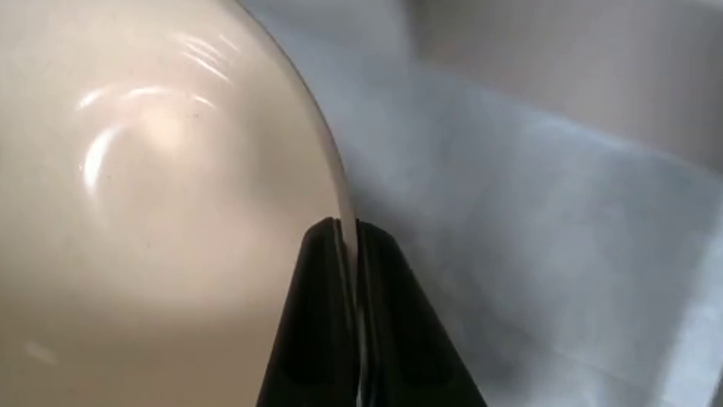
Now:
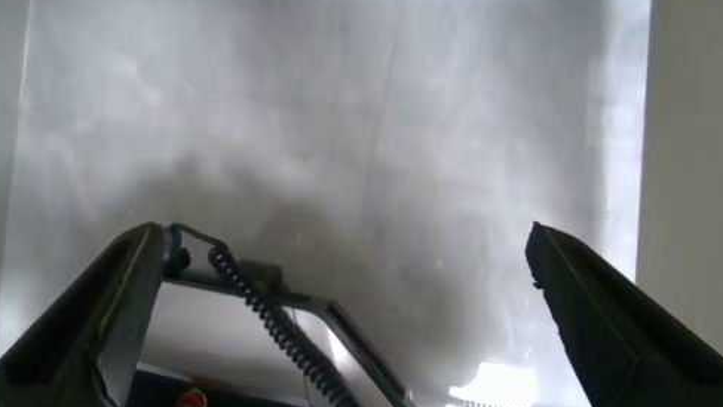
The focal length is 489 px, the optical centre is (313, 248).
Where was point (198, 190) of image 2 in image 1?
hidden
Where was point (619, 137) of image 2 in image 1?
[699, 324]
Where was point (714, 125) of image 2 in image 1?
out of view
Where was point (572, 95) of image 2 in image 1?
[661, 268]
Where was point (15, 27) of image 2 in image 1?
hidden
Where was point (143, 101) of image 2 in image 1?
hidden
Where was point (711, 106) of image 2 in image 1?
out of view
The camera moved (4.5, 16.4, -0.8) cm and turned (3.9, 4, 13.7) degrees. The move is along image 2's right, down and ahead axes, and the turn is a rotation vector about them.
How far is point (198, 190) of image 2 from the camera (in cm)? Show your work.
In image 1: hidden, so can't triangulate
Depth ≈ 72.3 cm
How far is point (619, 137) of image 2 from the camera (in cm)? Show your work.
In image 1: (699, 324)
Lens distortion: small
Corrected for the turn = (699, 324) rotated by (-3.9, -4, -13.7) degrees = (659, 267)
Disparity in y = 267 - 137 = 130 px
Pixels from centre = 267 - 248 = 19 px
Depth = (focal length × move down - pixels from centre × move ahead) / disparity = (489 × 16.4 - 19 × (-0.8)) / 130 = (8019.6 - (-15.2)) / 130 = 8034.8 / 130 = 61.8 cm
